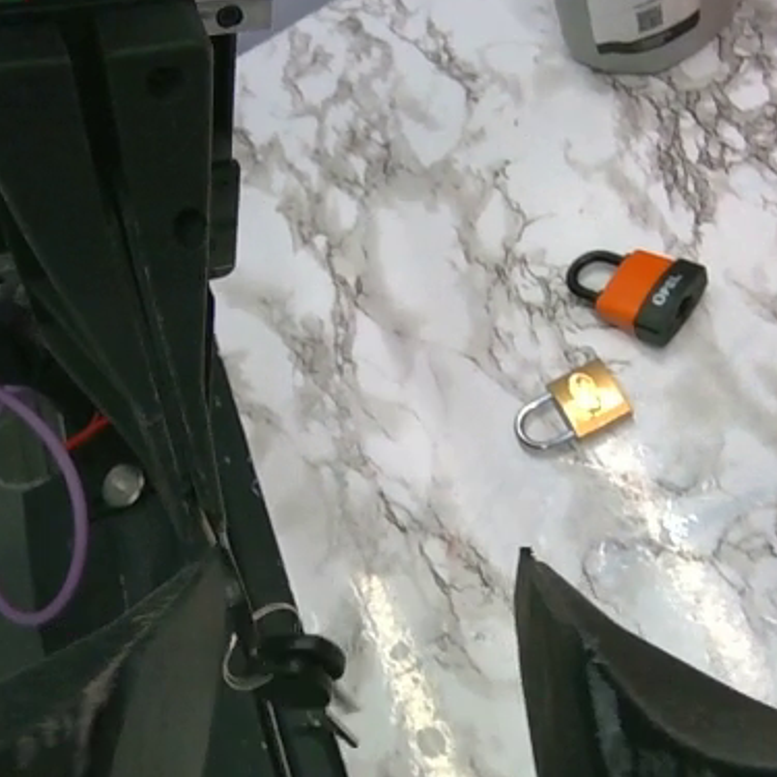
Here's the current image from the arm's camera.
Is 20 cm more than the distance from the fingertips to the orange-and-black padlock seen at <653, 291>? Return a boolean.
False
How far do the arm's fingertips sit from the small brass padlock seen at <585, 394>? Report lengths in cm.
29.7 cm.
